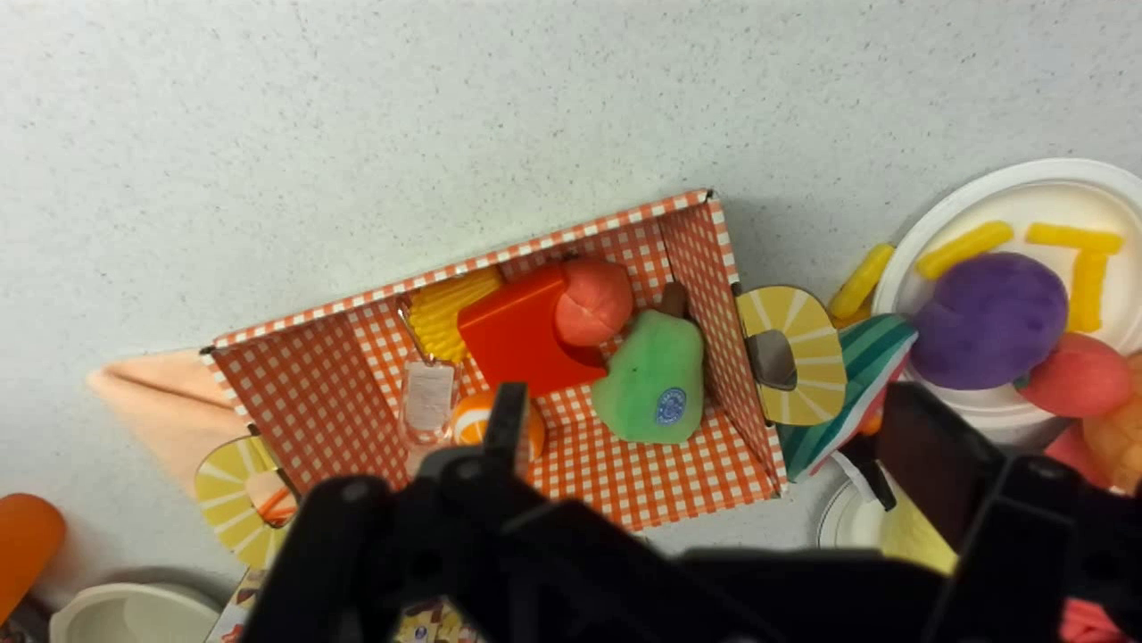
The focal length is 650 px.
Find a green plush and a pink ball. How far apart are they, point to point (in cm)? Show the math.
Green plush: at (651, 379), depth ≈ 38.2 cm
Pink ball: at (593, 301), depth ≈ 36.5 cm
Gap in the image plane ≈ 5.7 cm
Depth gap = 38.2 - 36.5 = 1.7 cm
Straight-line distance = √(gap in the image plane² + depth gap²) = √(5.7² + 1.7²) = 5.9 cm
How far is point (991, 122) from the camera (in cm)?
37.3
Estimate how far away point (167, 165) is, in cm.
39.4
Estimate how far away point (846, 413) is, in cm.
38.1
